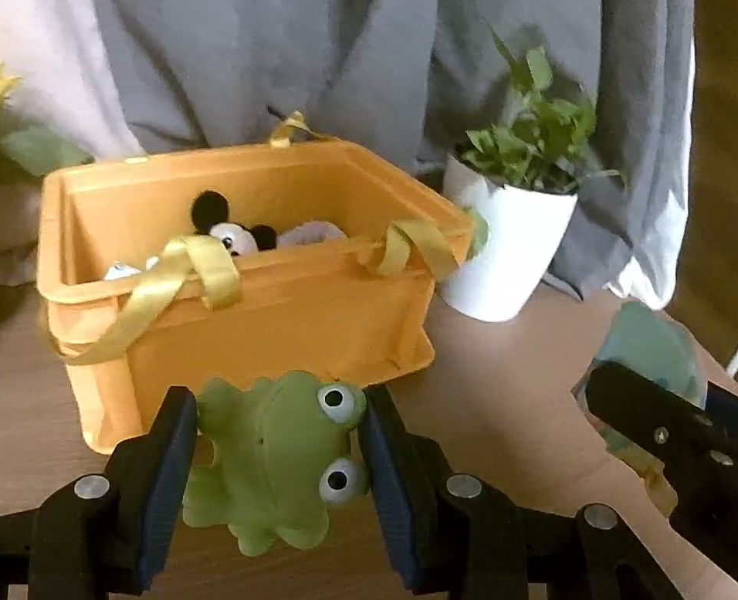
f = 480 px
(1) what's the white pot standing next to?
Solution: The white pot is next to the orange-yellow bin.
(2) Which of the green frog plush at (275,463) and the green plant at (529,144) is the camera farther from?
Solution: The green plant
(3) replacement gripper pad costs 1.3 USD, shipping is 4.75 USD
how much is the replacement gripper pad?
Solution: 1.3 USD
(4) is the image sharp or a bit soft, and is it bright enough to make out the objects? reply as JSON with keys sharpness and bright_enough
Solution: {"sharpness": "a bit soft", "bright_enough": true}
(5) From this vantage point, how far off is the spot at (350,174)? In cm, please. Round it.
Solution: 44 cm
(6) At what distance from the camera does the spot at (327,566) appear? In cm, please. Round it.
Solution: 26 cm
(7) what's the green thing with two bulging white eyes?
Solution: It's a green toy frog.
